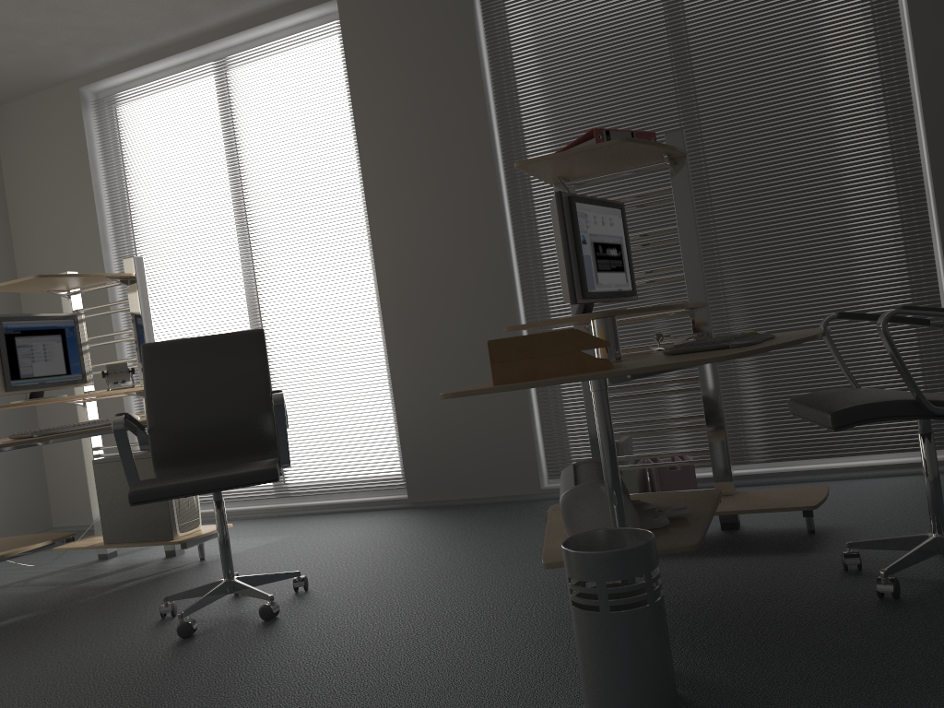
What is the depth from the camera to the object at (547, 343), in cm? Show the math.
Edge pixels: (488, 355), (607, 341)
True size across the line of sight ~ 31.9 cm
Apparent size = sqrt((607 - 488)**2 + (355 - 341)**2) = 120 px
Focal length ~ 820 px
Distance from the camera = focal length * true size / apparent size = 820 * 31.9 / 120 = 218.0 cm
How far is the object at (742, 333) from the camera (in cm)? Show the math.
Edge pixels: (732, 334), (758, 331)
True size across the line of sight ~ 9.8 cm
Apparent size = sqrt((758 - 732)**2 + (334 - 331)**2) = 26 px
Distance from the camera = focal length * true size / apparent size = 820 * 9.8 / 26 = 309.1 cm
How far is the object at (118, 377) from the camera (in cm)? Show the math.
Edge pixels: (101, 371), (134, 371)
True size across the line of sight ~ 17.1 cm
Apparent size = 134 - 101 = 33 px
Distance from the camera = focal length * true size / apparent size = 820 * 17.1 / 33 = 424.9 cm
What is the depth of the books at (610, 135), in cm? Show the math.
Edge pixels: (556, 150), (657, 139)
True size across the line of sight ~ 37.8 cm
Apparent size = sqrt((657 - 556)**2 + (150 - 139)**2) = 102 px
Distance from the camera = focal length * true size / apparent size = 820 * 37.8 / 102 = 303.9 cm
